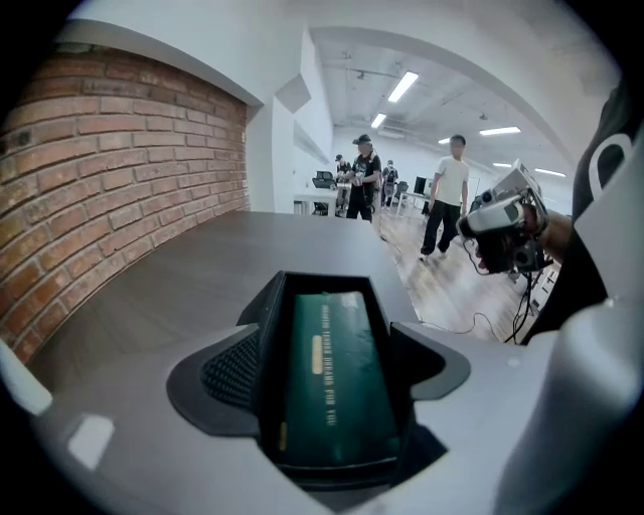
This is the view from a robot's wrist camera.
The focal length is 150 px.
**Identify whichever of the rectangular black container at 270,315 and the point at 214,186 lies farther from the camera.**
The point at 214,186.

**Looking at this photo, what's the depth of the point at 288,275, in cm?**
About 19.2 centimeters.

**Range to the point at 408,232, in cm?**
About 273.9 centimeters.

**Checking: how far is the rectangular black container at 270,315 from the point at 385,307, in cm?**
About 21.3 centimeters.

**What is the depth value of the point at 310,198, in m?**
About 1.515 meters.

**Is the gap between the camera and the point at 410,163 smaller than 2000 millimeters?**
No.

